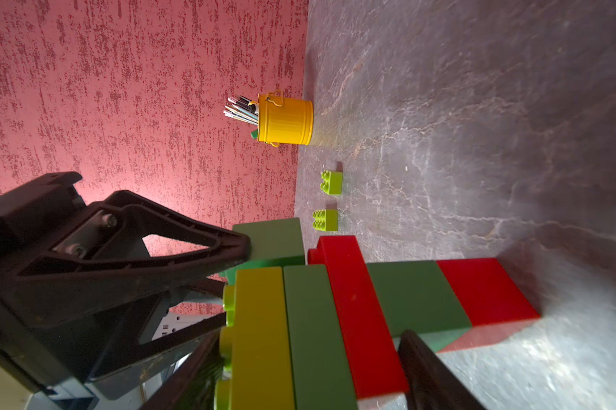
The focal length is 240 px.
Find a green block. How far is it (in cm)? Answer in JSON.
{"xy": [323, 383], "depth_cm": 7.9}
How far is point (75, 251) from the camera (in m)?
0.100
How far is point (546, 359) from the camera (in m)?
0.109
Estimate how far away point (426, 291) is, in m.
0.111
